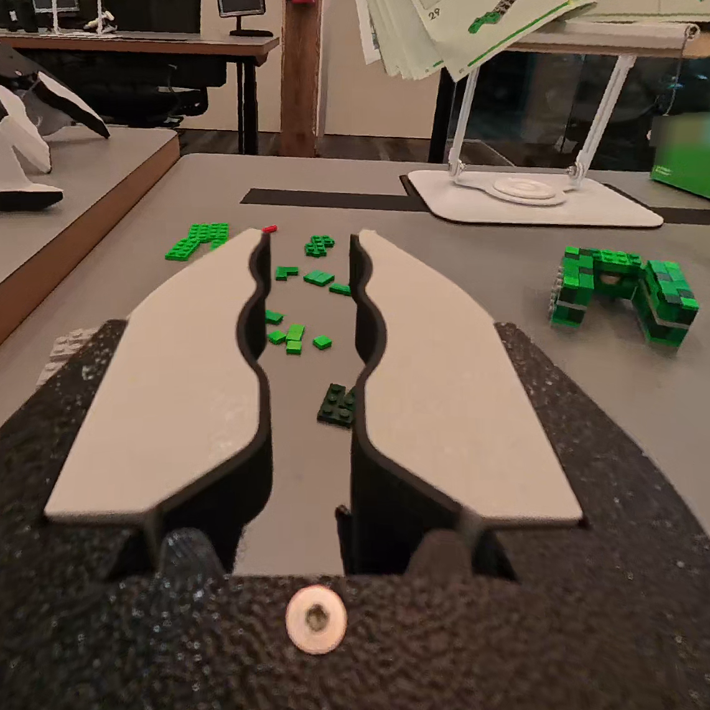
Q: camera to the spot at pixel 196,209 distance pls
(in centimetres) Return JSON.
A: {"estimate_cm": 44.2}
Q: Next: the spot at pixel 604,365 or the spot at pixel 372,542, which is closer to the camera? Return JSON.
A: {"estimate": "spot at pixel 372,542"}
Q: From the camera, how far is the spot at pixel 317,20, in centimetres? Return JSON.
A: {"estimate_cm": 209.8}
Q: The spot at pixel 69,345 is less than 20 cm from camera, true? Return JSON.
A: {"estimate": false}
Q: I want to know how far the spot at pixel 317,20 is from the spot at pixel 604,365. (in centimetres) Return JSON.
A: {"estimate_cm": 241.0}
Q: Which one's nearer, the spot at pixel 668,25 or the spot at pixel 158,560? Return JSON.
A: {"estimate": "spot at pixel 158,560"}
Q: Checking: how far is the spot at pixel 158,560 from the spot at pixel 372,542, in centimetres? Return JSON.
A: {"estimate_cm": 13.5}
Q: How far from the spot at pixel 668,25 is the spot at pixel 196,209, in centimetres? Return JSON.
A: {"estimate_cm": 44.6}
